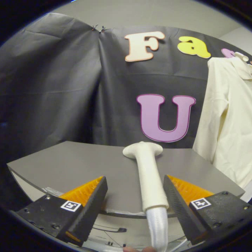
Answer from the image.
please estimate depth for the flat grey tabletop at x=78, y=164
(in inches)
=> 9.8
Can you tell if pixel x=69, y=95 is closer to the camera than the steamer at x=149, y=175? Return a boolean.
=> false
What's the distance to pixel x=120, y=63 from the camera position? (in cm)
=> 57.9
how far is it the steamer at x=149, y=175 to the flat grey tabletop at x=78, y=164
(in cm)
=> 18.0
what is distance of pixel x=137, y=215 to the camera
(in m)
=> 0.100
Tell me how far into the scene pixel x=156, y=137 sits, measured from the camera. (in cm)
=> 61.4
